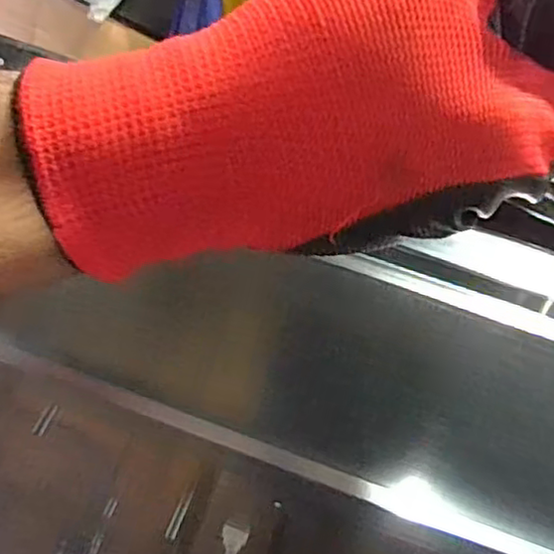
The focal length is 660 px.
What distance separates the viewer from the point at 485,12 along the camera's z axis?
14.0 cm

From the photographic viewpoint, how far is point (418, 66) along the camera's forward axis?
5.32 inches

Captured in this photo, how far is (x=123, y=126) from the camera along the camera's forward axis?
0.142 metres

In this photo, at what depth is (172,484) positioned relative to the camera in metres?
1.539

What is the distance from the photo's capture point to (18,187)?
0.141 meters

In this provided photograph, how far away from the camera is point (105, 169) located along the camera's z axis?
0.142 meters

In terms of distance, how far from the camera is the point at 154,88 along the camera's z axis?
14.3cm
